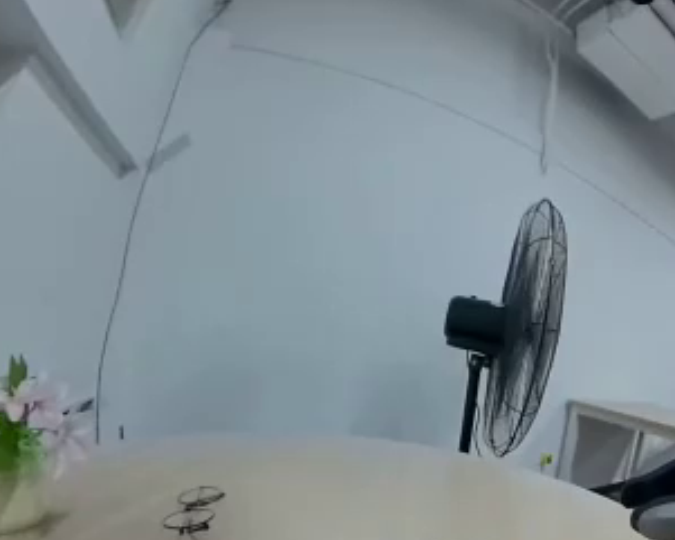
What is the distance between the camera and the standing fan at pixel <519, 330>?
about 0.88m

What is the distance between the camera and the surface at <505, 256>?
about 1.62m

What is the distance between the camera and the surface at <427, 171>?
about 1.61m

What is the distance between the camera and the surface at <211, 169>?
about 1.44m

